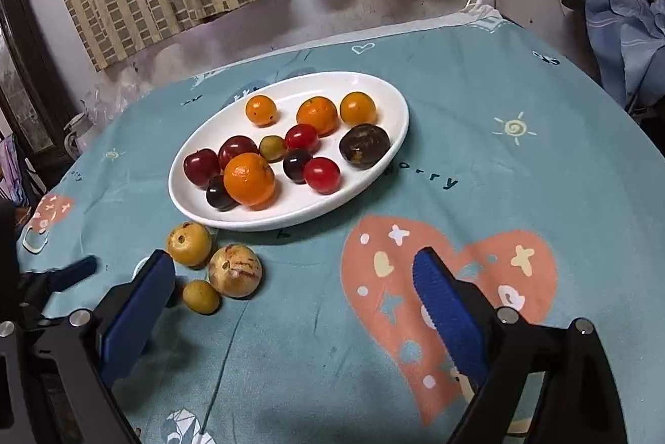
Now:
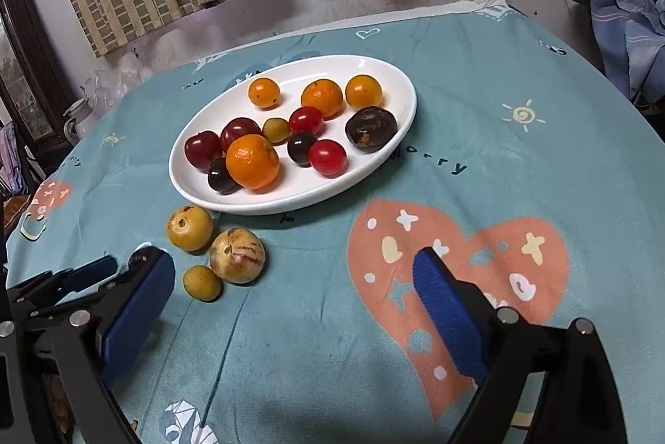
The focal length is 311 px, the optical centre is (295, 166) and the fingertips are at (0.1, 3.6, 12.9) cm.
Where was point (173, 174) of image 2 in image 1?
[172, 191]
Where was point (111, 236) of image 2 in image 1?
[112, 251]
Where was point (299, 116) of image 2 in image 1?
[295, 134]
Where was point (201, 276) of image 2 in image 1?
[201, 290]
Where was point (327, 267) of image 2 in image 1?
[321, 282]
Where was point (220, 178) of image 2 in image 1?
[218, 195]
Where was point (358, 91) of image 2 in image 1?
[352, 108]
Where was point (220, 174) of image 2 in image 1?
[218, 191]
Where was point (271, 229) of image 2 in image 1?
[267, 244]
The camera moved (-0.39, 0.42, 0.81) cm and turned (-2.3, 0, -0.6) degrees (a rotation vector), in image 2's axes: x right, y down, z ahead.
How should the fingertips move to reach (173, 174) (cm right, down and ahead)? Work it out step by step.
Same point in image 1: (172, 191)
Lens distortion: small
Without the rotation = (172, 191) rotated by (2.3, 0, 0.6) degrees = (172, 177)
Shift in y = 177 - 174 = 3 px, too small to triangulate
Depth ≈ 28.3 cm
Right of the camera ≈ -11.8 cm
Down from the camera ≈ 0.7 cm
Offset = (right, down, depth) - fingertips = (-11.8, 0.7, 28.3) - (0.1, 3.6, 12.9) = (-11.9, -2.9, 15.4) cm
Between the fingers? no
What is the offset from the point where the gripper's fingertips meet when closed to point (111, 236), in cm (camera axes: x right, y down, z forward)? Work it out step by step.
Same point in image 1: (112, 251)
Lens distortion: too large to triangulate
Depth ≈ 29.4 cm
Right of the camera ≈ -20.4 cm
Down from the camera ≈ 7.8 cm
Offset = (right, down, depth) - fingertips = (-20.4, 7.8, 29.4) - (0.1, 3.6, 12.9) = (-20.5, 4.2, 16.5) cm
Between the fingers? no
